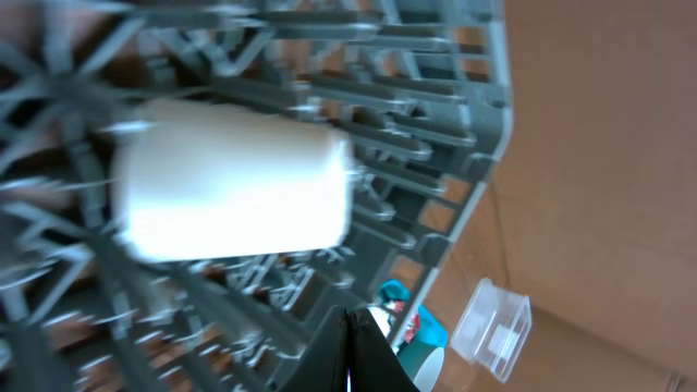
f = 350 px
Report the point-to-point distance between the point at 537,255 and the point at 57,343.
[a] 89 cm
[b] 164 cm
[c] 48 cm
Answer: [a] 89 cm
Report the point-to-point distance between the point at 399,208 and the point at 338,345.
[a] 42 cm
[b] 21 cm
[c] 30 cm
Answer: [c] 30 cm
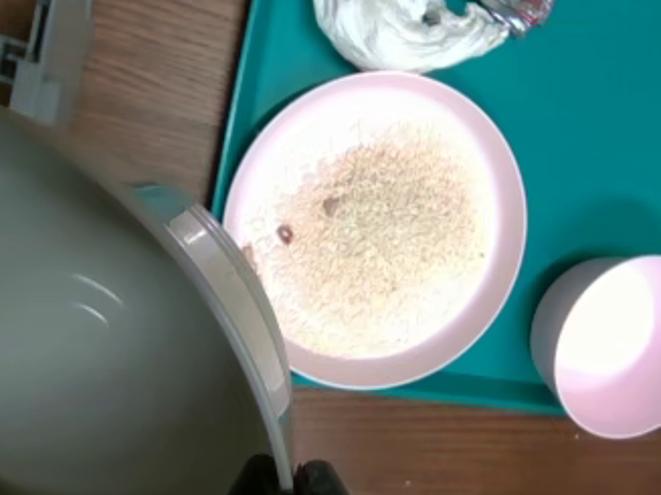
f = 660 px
Report the point-to-point distance between the point at 411,423 and the point at 356,79.
[a] 80 cm
[b] 23 cm
[c] 42 cm
Answer: [b] 23 cm
Report the point-to-point distance between the point at 259,124 and the point at 245,209.
[a] 5 cm
[b] 8 cm
[c] 3 cm
[d] 2 cm
Answer: [a] 5 cm
